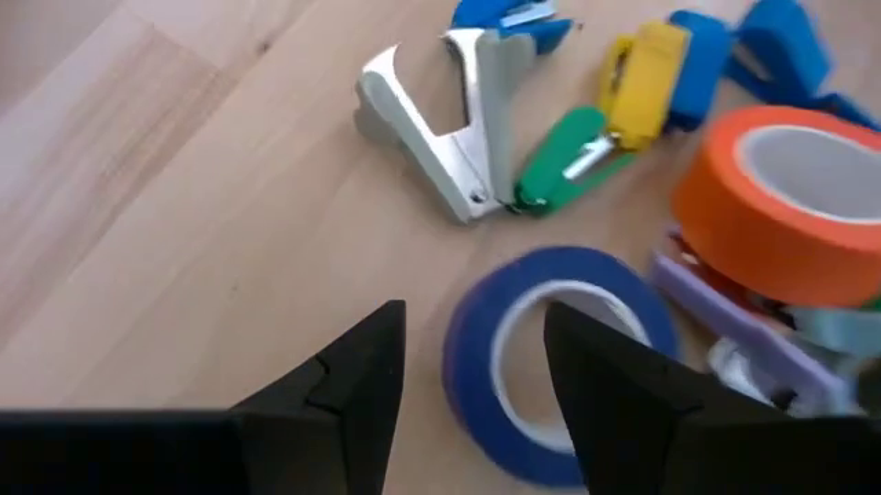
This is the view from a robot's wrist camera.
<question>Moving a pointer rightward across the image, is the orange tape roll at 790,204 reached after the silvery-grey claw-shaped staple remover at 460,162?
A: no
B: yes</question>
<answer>B</answer>
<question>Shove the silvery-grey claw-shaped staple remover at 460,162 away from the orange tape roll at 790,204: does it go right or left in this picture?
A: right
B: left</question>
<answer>B</answer>
